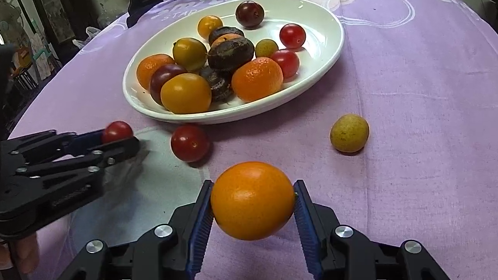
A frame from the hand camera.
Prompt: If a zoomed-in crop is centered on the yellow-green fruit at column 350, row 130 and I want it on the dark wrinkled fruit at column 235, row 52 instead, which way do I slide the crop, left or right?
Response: left

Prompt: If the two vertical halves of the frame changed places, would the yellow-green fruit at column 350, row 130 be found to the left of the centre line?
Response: yes

